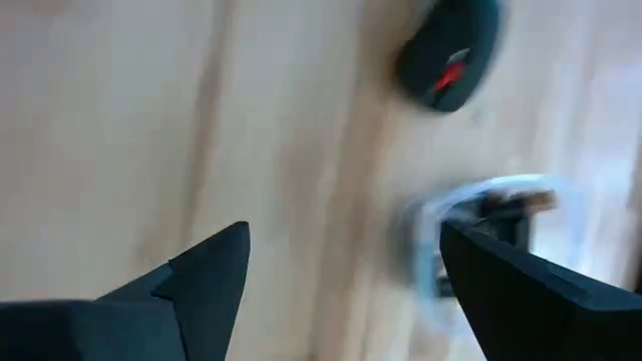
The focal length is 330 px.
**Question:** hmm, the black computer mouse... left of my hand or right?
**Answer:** Right.

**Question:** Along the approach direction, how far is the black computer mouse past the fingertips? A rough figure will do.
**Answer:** 0.12 metres.

